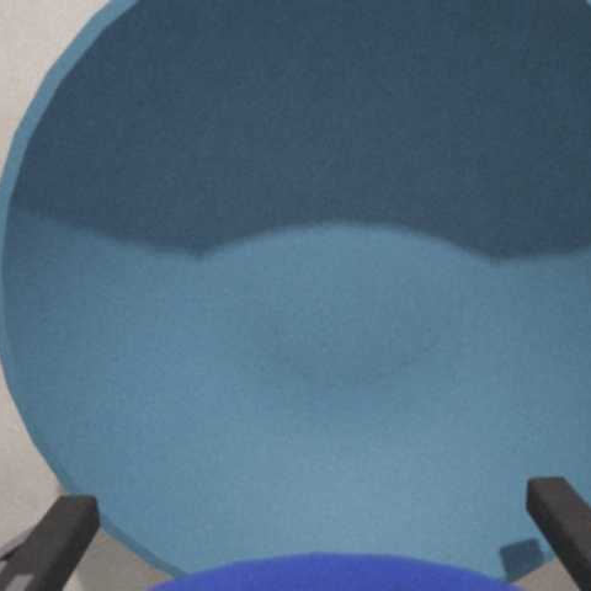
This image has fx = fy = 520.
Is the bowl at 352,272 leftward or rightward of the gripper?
Right
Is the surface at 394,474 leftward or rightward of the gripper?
Right
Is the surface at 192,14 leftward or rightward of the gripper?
Left
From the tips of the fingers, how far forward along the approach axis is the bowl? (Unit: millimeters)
47 millimetres
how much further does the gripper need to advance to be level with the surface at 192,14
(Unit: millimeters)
17 millimetres
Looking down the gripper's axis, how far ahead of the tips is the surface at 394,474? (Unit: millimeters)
37 millimetres
